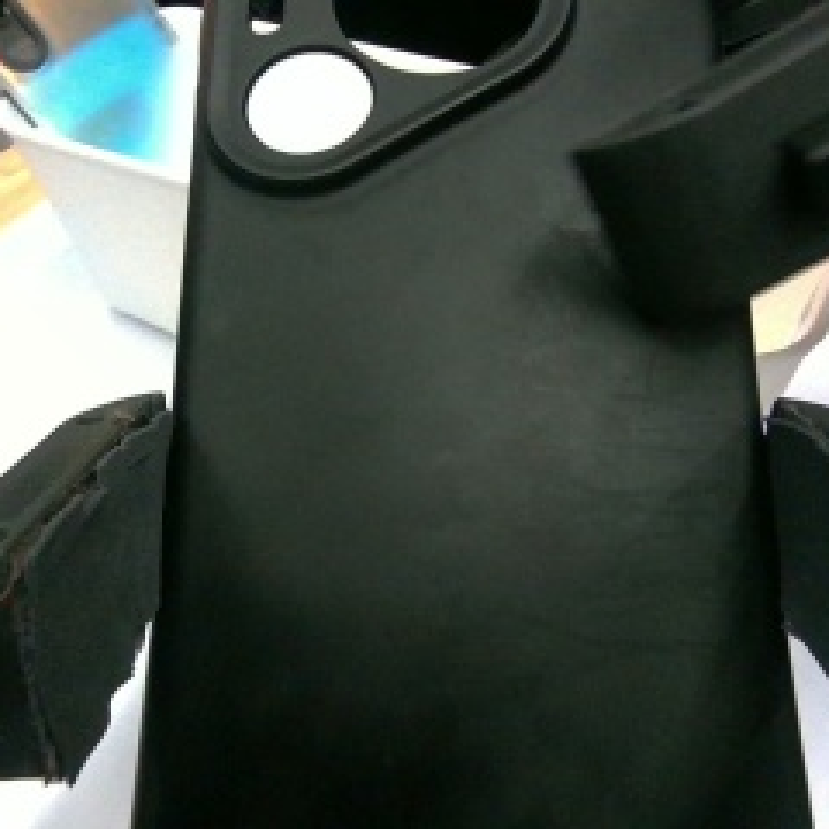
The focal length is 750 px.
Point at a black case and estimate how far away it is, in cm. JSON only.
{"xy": [471, 640], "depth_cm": 8.3}
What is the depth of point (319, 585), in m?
0.08
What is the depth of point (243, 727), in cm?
8.2
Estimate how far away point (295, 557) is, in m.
0.09
